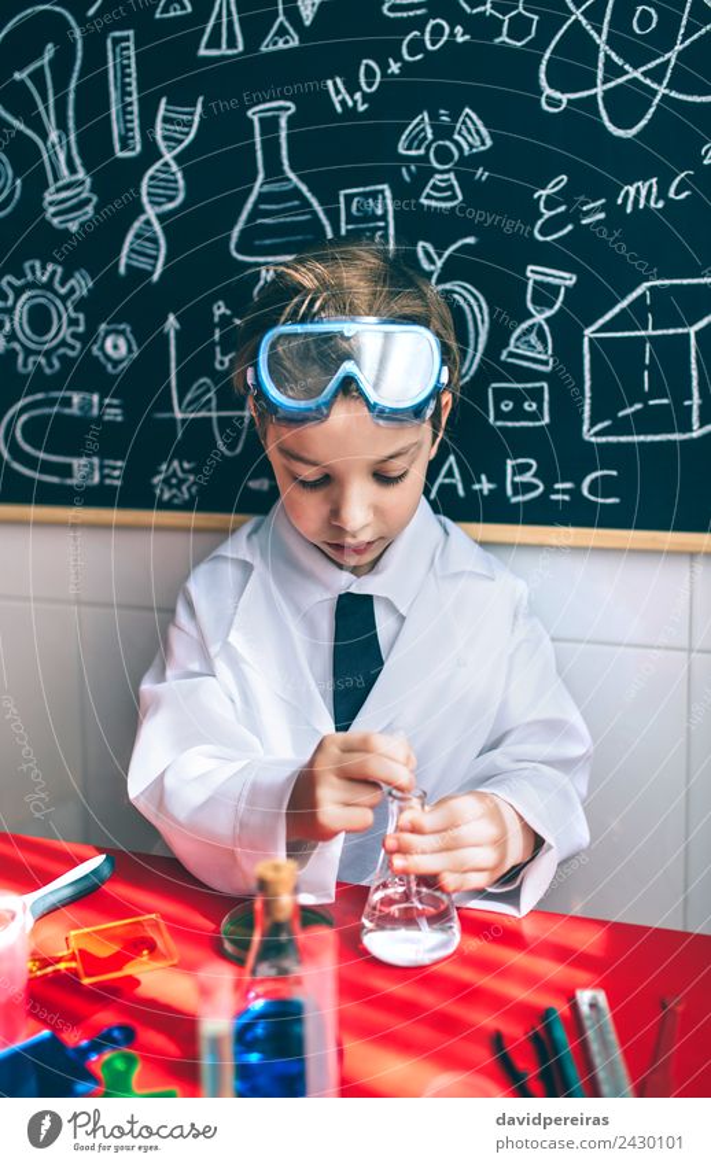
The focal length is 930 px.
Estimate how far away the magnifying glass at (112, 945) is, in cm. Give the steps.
Edge pixels: (28, 970), (171, 939)
True size ~ 9.9 cm
Size in pixels = sqrt((171 - 28)**2 + (970 - 939)**2) = 146 px
Distance from the camera = focal length * true size / size in pixels = 930 * 9.9 / 146 = 63.1 cm
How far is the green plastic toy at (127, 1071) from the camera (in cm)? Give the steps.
Edge pixels: (101, 1091), (177, 1091)
True size ~ 4.3 cm
Size in pixels = 177 - 101 = 76 px
Distance from the camera = focal length * true size / size in pixels = 930 * 4.3 / 76 = 52.6 cm
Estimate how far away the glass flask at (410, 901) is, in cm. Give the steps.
Edge pixels: (413, 793), (412, 967)
True size ~ 11.9 cm
Size in pixels = sqrt((413 - 412)**2 + (967 - 793)**2) = 174 px
Distance from the camera = focal length * true size / size in pixels = 930 * 11.9 / 174 = 63.6 cm
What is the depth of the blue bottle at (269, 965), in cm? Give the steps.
Edge pixels: (266, 863), (272, 1097)
True size ~ 13.1 cm
Size in pixels = sqrt((272 - 266)**2 + (1097 - 863)**2) = 234 px
Distance from the camera = focal length * true size / size in pixels = 930 * 13.1 / 234 = 52.1 cm
